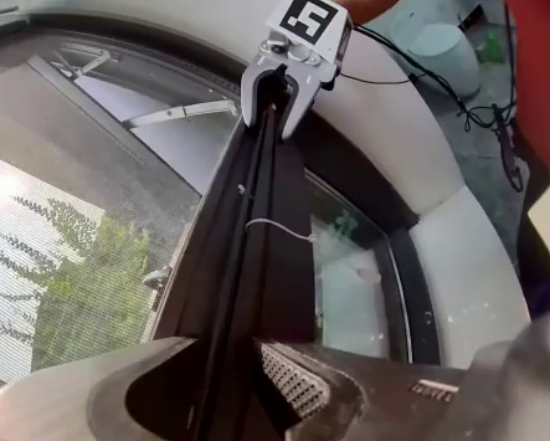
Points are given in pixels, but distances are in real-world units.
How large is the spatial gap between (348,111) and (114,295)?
69.9cm

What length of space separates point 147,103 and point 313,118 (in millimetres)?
434

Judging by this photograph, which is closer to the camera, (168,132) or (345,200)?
(168,132)

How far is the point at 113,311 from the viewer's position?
0.274 metres

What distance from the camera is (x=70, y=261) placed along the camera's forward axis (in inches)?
8.98

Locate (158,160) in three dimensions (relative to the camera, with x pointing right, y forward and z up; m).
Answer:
(-0.347, 0.495, 0.195)

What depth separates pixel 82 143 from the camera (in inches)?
12.31

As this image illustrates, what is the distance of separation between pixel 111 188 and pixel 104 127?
0.649 feet

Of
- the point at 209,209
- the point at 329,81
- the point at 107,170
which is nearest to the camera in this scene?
the point at 209,209

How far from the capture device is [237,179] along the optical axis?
0.151 meters

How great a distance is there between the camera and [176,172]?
560 mm

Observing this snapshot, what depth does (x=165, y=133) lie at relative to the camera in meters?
0.457

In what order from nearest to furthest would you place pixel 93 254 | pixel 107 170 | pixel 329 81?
1. pixel 329 81
2. pixel 93 254
3. pixel 107 170

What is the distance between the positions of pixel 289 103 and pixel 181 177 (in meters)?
0.467

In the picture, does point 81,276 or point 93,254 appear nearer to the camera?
point 81,276

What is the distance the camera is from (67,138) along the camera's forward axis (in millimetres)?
277

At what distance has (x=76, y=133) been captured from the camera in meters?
0.300

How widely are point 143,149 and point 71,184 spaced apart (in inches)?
9.10

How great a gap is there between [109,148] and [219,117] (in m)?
0.320

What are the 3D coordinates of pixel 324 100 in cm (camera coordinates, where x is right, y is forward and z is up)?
(12.8, 42.6, 28.8)

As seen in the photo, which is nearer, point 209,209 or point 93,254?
point 209,209

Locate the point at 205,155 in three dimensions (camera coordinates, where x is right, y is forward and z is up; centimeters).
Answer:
(-20.8, 54.6, 20.7)

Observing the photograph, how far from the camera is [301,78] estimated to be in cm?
22.7
